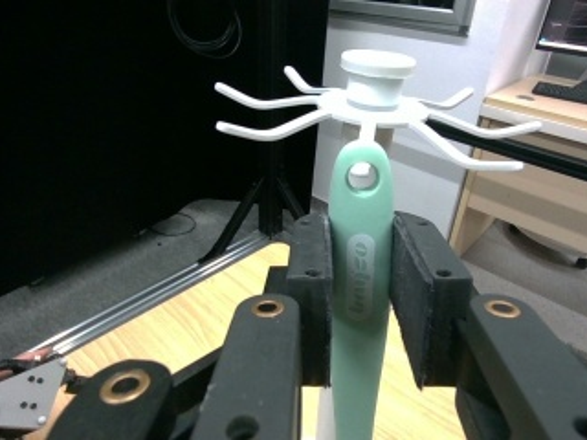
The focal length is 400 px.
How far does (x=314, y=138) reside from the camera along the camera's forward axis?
1.700m

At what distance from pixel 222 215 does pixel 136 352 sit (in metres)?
1.444

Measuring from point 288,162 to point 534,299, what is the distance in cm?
119.8

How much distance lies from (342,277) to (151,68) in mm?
1471

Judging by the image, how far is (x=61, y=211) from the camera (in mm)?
1374

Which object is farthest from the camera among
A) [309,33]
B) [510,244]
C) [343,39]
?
[510,244]

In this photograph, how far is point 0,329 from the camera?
52.71 inches

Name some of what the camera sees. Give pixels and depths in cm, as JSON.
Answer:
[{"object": "hooks", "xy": [369, 103], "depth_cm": 13.1}, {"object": "handle", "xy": [360, 266], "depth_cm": 11.0}]

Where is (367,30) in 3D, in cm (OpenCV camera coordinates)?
(29.0, -73.7, 152.2)

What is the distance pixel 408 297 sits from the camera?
3.46 inches

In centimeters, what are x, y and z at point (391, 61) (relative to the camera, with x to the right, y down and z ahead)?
(3.2, -5.1, 12.7)

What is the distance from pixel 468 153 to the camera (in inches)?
55.36

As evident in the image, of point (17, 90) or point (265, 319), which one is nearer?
point (265, 319)

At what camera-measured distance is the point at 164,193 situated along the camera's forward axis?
166.3 centimetres

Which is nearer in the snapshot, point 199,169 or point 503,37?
point 503,37

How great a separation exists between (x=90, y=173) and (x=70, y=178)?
65 mm

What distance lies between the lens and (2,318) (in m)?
1.377

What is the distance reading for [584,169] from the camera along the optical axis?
0.895 metres
